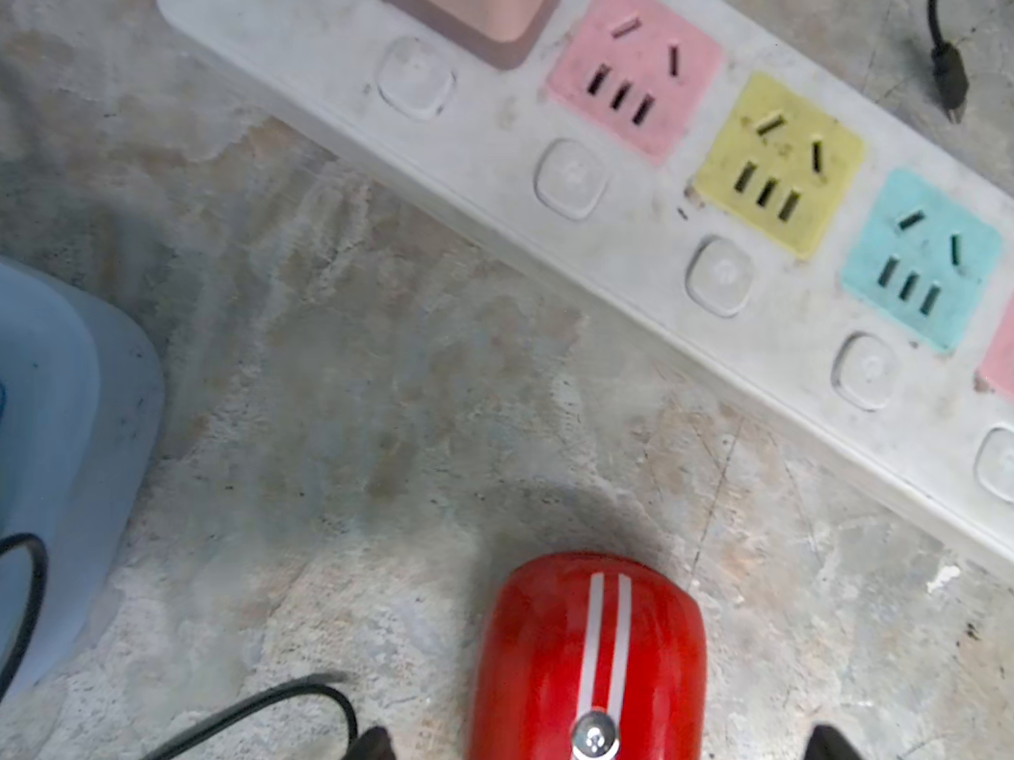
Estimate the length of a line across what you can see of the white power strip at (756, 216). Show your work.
True span ≈ 7.8 cm
Edge pixels: (673, 347), (842, 82)
Span in pixels = √((842 − 673)² + (347 − 82)²) = 314 px
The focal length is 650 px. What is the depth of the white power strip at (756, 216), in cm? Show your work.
Distance from the camera = focal length × true span / span in pixels = 650 × 7.8 / 314 = 16.1 cm
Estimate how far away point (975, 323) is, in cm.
16.4
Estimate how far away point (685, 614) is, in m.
0.155
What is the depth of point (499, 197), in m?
0.152
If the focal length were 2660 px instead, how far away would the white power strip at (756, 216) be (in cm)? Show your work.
Distance from the camera = focal length × true span / span in pixels = 2660 × 7.8 / 314 = 66.1 cm
